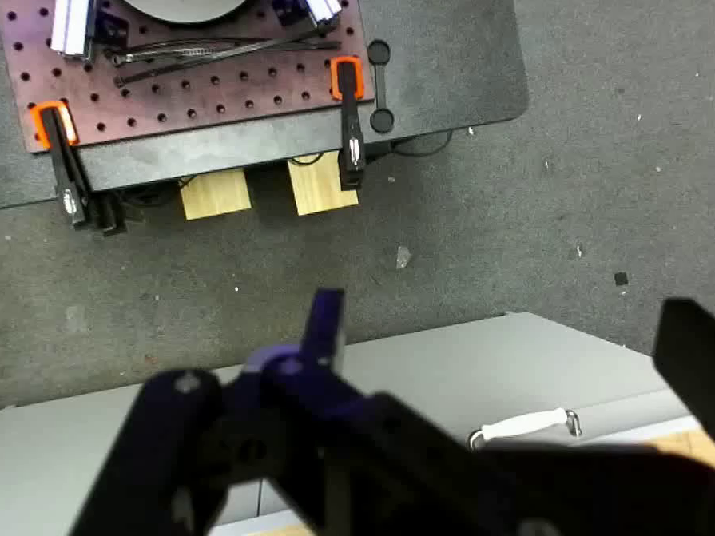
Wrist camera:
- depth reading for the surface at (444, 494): 75 mm.
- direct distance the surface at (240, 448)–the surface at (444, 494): 51 mm.
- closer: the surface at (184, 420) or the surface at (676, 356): The surface at (184, 420).
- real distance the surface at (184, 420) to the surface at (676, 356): 119 mm.
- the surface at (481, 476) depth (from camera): 78 mm.
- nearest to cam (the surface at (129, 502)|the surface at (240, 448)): The surface at (129, 502).
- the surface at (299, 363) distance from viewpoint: 119 mm.
